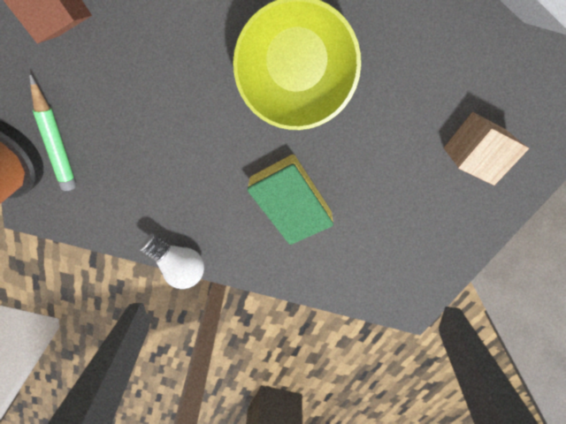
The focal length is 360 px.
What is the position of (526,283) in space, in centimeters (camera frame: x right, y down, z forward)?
(42.1, 12.3, 62.7)

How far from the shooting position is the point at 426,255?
468 mm

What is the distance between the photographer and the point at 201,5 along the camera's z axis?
0.312 metres

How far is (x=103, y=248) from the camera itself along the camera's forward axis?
0.477 meters

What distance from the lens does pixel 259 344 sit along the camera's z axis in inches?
82.20

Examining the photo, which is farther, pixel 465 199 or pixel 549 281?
pixel 549 281

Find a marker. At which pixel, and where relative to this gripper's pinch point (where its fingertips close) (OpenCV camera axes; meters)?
(51, 139), offset (-0.240, -0.108, 0.255)

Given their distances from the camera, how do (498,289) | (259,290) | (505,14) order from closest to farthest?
1. (505,14)
2. (259,290)
3. (498,289)

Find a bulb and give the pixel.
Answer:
(174, 261)

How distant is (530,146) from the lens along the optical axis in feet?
1.237

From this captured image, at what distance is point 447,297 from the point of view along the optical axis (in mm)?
511

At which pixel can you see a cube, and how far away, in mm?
(484, 148), 334 mm

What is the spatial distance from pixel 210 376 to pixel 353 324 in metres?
1.001

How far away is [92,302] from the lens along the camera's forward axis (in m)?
1.916

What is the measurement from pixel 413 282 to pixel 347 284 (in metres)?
0.090

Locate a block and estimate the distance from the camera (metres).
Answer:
(49, 16), 0.290 metres

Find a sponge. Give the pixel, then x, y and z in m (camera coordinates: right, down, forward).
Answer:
(290, 200), at (0.008, -0.013, 0.392)

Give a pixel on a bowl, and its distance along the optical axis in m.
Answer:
(297, 64), 0.333 m

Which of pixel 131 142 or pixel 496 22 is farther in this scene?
pixel 131 142

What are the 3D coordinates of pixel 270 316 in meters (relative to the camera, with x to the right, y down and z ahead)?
(-0.069, 0.561, 1.940)

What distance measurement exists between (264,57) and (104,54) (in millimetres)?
149

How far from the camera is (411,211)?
1.407 feet
